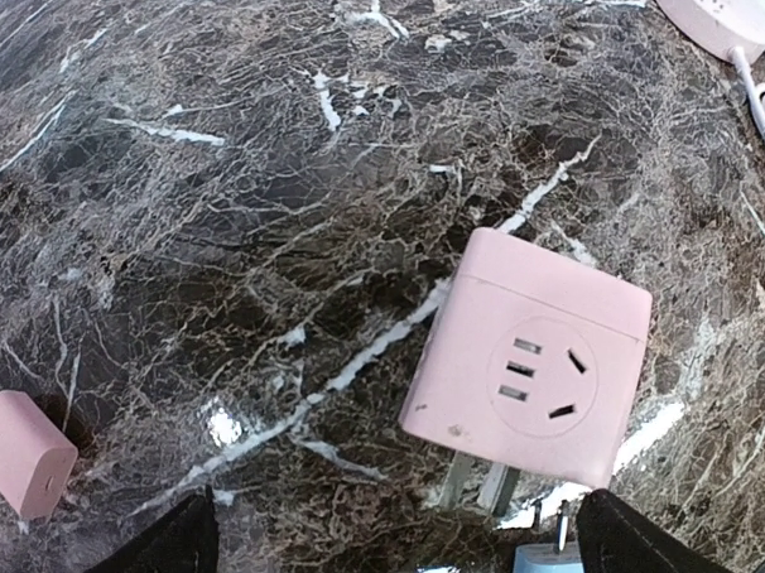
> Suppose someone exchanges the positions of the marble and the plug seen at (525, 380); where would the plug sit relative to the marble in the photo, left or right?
left
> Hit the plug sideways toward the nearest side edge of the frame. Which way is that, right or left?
right
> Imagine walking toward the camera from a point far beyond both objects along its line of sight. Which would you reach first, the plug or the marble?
the marble
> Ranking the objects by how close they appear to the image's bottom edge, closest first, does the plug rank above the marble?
yes
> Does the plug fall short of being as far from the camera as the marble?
yes
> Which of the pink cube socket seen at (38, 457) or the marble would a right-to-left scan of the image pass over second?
the pink cube socket
